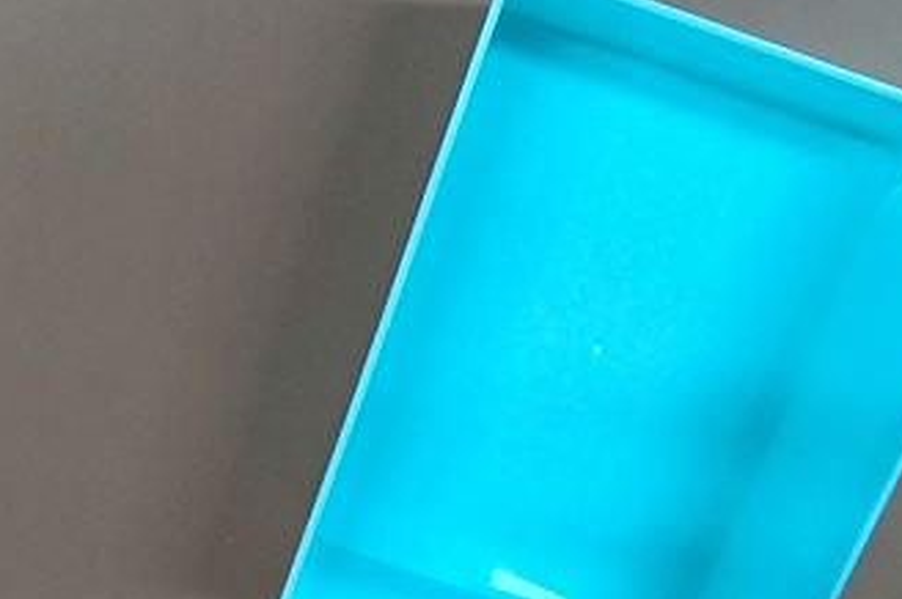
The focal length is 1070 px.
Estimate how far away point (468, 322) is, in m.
0.557
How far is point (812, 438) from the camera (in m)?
0.531
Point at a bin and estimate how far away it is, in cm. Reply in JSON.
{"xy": [664, 391], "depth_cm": 56.3}
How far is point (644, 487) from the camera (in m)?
0.578
